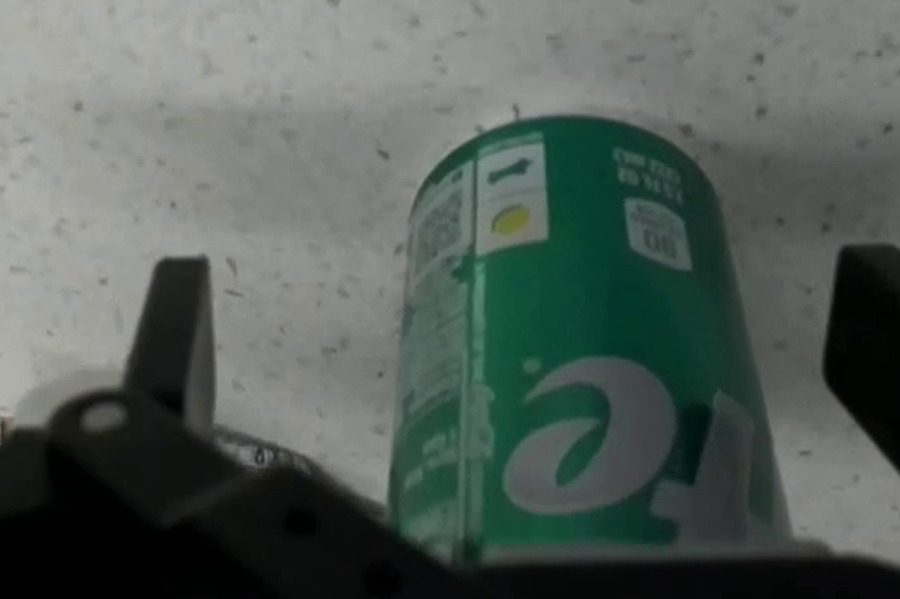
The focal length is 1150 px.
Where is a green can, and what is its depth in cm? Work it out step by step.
Position in the image: (585, 306)
Edges: (397, 345), (746, 327)
Apparent size = √((746 - 397)² + (345 - 327)²) = 349 px
Actual size ≈ 5.5 cm
Distance = focal length · actual size / apparent size = 1150 · 5.5 / 349 = 18.1 cm
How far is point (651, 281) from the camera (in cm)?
17.5
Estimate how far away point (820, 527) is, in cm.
27.7
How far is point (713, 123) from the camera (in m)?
0.203
